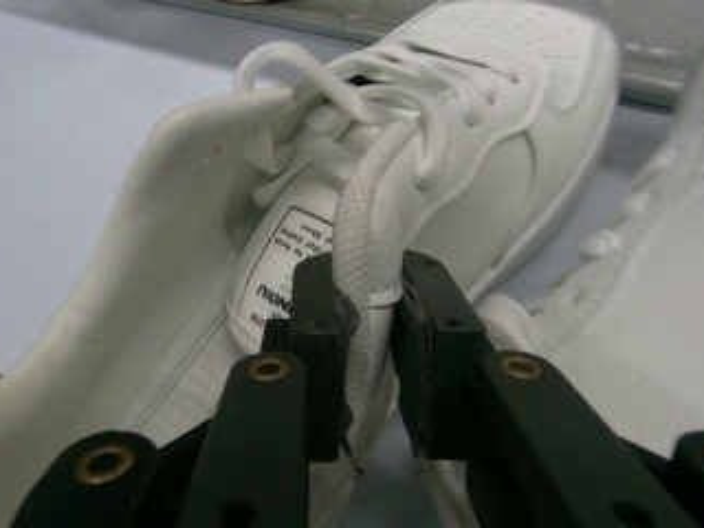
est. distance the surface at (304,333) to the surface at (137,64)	0.287 metres
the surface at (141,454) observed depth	0.057 metres
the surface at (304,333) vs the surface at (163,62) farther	the surface at (163,62)
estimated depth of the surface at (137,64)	0.293 metres
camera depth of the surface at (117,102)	0.278 metres
